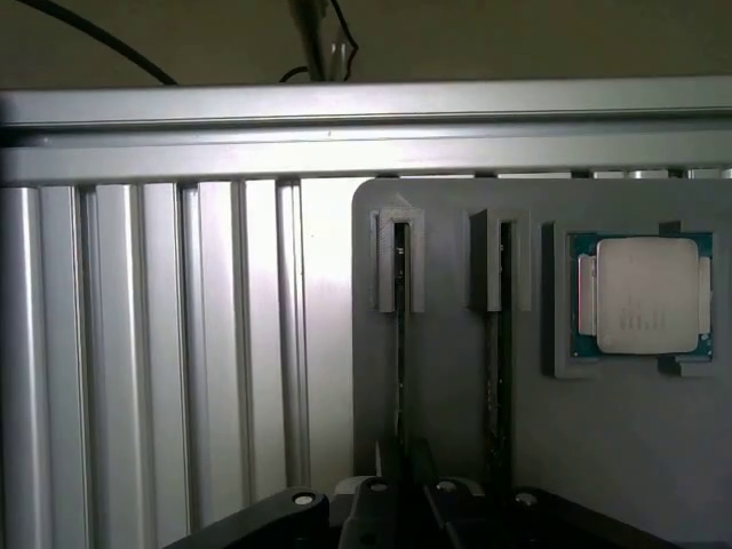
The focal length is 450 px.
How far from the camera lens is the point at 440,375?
16.9cm

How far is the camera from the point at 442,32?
1.053m

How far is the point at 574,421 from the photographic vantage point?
171mm

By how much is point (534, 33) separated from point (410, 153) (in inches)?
43.27

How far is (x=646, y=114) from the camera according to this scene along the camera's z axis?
182 millimetres

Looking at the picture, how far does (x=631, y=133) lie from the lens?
0.182 m

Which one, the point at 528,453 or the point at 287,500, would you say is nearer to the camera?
the point at 287,500

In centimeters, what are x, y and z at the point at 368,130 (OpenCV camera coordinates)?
(0.2, -6.0, 18.1)

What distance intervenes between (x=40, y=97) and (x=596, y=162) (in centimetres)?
22.2

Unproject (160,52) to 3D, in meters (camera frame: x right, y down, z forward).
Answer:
(-0.476, -0.531, 1.037)

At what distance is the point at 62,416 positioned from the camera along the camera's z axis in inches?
6.98

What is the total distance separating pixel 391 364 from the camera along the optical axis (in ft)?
0.545

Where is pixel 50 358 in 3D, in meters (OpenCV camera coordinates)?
(-0.125, 0.031, 0.177)

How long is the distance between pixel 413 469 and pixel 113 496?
0.129m

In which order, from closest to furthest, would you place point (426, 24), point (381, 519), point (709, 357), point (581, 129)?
1. point (381, 519)
2. point (709, 357)
3. point (581, 129)
4. point (426, 24)

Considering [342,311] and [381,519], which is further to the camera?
[342,311]

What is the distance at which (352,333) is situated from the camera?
16.6 cm

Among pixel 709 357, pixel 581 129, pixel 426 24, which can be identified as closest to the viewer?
pixel 709 357

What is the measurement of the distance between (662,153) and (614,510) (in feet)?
0.467

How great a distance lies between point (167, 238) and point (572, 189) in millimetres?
159

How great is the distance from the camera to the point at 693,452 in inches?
6.77

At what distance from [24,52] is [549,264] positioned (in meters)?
1.327

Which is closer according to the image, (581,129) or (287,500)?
(287,500)
